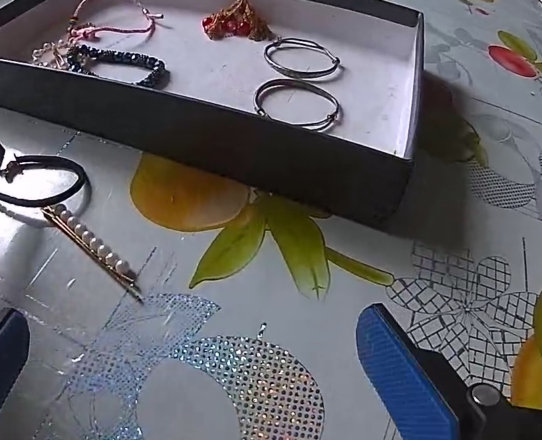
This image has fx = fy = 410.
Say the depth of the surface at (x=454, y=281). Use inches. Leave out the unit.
6.5
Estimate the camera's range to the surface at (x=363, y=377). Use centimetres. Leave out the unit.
13.8
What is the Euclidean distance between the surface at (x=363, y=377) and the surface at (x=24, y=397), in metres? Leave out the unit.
0.122
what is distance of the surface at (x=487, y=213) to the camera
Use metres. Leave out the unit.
0.193
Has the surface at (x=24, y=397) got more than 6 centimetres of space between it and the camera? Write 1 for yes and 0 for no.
1
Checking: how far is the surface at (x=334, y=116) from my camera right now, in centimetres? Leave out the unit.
21.8
